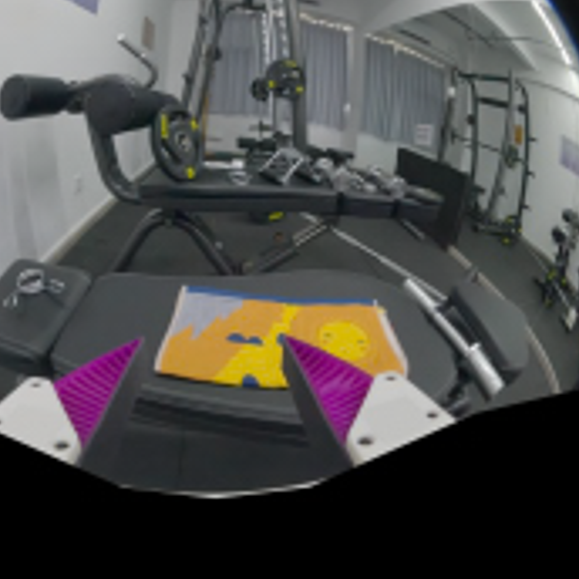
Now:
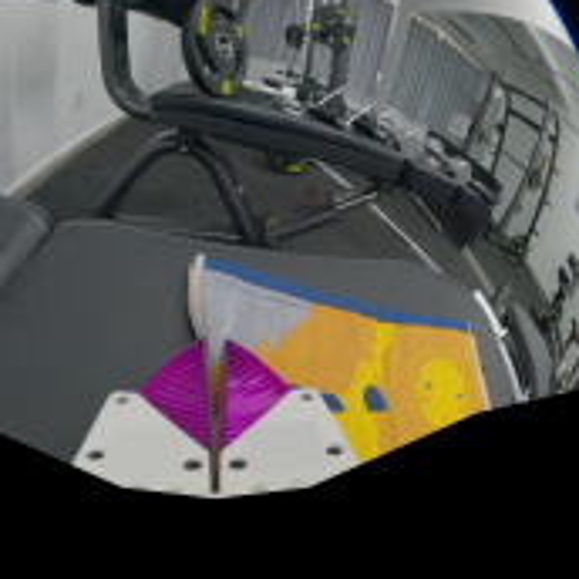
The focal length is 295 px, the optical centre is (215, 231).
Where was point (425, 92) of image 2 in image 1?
[394, 110]
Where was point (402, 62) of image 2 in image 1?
[365, 87]
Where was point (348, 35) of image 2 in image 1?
[300, 84]
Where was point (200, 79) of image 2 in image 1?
[169, 171]
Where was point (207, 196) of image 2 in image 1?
[199, 255]
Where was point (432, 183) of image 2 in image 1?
[368, 205]
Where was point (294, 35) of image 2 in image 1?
[259, 89]
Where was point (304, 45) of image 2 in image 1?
[269, 97]
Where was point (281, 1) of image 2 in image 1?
[243, 56]
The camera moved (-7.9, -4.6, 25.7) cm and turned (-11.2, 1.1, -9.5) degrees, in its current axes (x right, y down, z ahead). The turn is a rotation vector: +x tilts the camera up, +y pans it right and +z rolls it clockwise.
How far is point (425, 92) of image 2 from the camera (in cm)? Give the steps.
Same point in image 1: (394, 110)
Lens distortion: too large to triangulate
Depth ≈ 365.3 cm
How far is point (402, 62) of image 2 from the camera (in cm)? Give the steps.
Same point in image 1: (365, 87)
Lens distortion: too large to triangulate
Depth ≈ 347.2 cm
